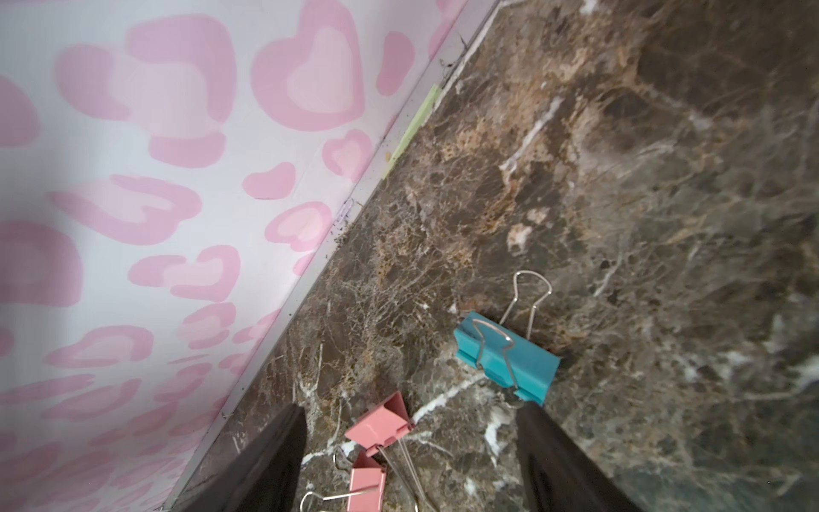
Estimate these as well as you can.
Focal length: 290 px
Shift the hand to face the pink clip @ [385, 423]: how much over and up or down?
I'd say 1.6 cm left and 9.8 cm down.
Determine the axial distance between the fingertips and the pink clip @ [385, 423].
6.8 cm more.
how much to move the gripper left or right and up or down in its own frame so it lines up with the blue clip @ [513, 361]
Go 5.3 cm right and 2.0 cm down.
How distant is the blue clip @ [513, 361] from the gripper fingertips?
Distance is 7.2 cm.
